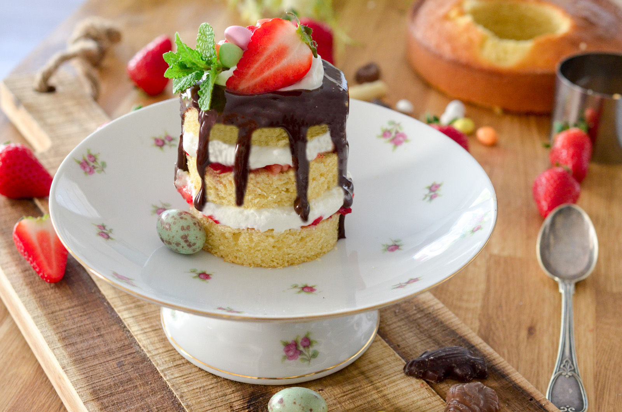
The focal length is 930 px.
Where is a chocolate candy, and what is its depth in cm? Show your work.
Location: (447, 365)
Opposite edges: (404, 366), (485, 365)
Size in the image = sqrt((485 - 404)^2 + (366 - 365)^2) = 81 px
Physical size: about 3.8 cm
Depth = focal length * physical size / size in the image = 930 * 3.8 / 81 = 43.6 cm
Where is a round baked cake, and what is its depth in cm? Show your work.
Location: (268, 160)
Opposite edges: (268, 20), (268, 267)
Size in the image = 267 - 20 = 247 px
Physical size: about 11.4 cm
Depth = focal length * physical size / size in the image = 930 * 11.4 / 247 = 42.9 cm
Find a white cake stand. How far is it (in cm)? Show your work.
Location: (292, 302)
Opposite edges: (65, 243), (485, 243)
Size in the image = 485 - 65 = 420 px
Physical size: about 20.1 cm
Depth = focal length * physical size / size in the image = 930 * 20.1 / 420 = 44.5 cm
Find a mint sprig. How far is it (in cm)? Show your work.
Location: (194, 65)
Opposite edges: (199, 107), (201, 24)
Size in the image = sqrt((201 - 199)^2 + (107 - 24)^2) = 83 px
Physical size: about 3.6 cm
Depth = focal length * physical size / size in the image = 930 * 3.6 / 83 = 40.3 cm
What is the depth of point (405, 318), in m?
0.479
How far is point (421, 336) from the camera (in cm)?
46.7
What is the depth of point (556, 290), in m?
0.528
